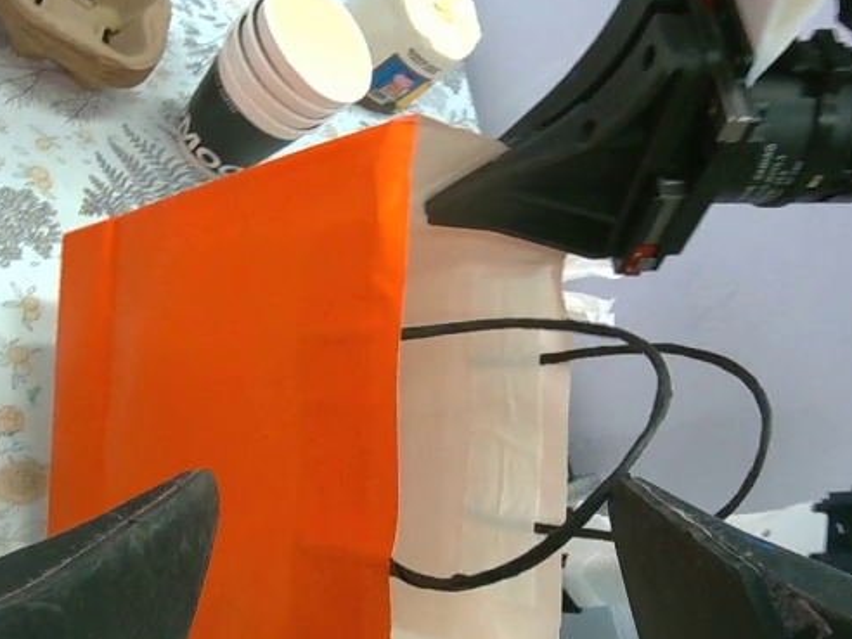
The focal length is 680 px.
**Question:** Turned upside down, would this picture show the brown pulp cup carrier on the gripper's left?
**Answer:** no

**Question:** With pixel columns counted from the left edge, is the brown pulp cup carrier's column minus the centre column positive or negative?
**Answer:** negative

